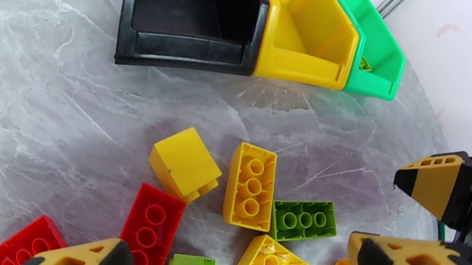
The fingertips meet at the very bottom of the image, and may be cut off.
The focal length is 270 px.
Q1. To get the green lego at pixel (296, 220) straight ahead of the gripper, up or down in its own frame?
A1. Down.

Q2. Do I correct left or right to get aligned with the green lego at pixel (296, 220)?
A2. Right.

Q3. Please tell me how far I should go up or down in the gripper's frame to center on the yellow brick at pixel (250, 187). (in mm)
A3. Down by 50 mm.

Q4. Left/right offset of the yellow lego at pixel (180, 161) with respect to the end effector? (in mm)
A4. Left by 45 mm.

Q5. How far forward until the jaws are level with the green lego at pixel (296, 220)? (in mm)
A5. Roughly 84 mm.

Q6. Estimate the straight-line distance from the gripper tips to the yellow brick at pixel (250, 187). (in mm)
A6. Roughly 110 mm.

